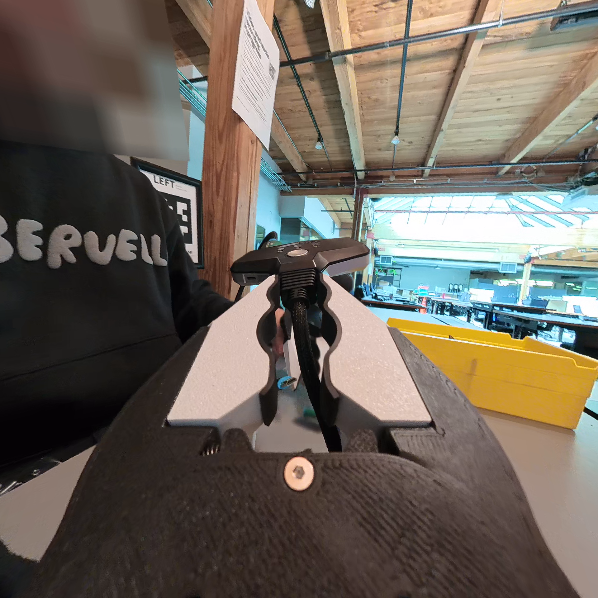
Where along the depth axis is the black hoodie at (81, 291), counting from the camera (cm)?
About 29.8 cm
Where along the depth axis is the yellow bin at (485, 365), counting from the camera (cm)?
About 38.0 cm
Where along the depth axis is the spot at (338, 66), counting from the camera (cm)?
About 261.2 cm
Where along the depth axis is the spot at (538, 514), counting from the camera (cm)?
About 20.6 cm
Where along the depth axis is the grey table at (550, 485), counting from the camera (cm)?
About 24.1 cm
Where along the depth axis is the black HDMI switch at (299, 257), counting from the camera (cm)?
About 16.4 cm
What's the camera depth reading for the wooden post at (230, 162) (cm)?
About 95.7 cm
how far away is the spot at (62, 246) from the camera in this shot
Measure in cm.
About 28.4 cm
